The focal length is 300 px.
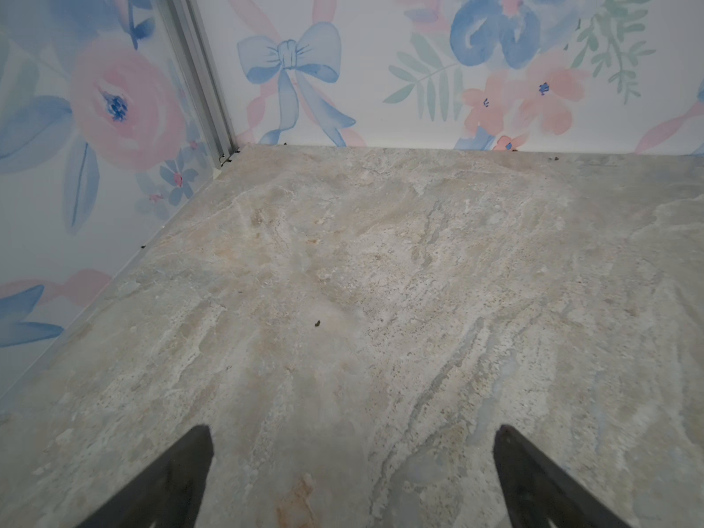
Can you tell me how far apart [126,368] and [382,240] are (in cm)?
21.1

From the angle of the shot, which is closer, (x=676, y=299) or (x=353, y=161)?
(x=676, y=299)

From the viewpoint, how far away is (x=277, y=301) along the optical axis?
228 millimetres

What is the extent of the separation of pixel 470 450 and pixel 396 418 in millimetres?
40

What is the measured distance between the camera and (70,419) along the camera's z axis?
0.173m

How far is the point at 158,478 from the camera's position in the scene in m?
0.069

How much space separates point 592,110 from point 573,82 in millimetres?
45

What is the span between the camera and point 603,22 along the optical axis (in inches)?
12.99

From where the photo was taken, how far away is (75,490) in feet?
0.485

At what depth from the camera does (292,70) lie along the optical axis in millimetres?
406

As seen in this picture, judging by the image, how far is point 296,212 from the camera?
0.311m

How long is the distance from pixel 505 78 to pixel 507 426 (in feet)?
1.357

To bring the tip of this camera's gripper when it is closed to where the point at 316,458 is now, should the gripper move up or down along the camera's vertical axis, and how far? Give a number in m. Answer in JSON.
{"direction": "down", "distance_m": 0.043}

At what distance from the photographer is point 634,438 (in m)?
0.151

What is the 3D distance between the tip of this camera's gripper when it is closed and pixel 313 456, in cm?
7.5

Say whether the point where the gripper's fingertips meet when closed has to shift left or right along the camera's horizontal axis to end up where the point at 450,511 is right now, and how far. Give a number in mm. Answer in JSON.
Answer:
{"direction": "right", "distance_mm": 45}

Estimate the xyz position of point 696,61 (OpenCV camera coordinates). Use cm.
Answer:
(39.2, -21.6, 33.7)

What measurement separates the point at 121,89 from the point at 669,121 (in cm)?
65.3

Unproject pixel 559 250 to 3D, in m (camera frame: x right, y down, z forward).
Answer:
(0.177, -0.010, 0.250)

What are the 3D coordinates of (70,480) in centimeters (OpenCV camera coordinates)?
(-14.5, 10.5, 15.1)

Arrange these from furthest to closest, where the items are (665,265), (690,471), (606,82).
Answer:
(606,82)
(665,265)
(690,471)

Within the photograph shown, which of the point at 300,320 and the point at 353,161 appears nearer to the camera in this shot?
the point at 300,320

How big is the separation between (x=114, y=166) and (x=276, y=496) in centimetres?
34.9

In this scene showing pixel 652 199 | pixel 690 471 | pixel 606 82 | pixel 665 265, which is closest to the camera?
pixel 690 471

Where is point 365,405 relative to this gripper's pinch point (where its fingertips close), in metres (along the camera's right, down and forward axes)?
(0.007, 0.025, 0.075)

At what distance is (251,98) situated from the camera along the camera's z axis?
1.429 ft

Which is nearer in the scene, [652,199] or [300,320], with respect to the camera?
[300,320]
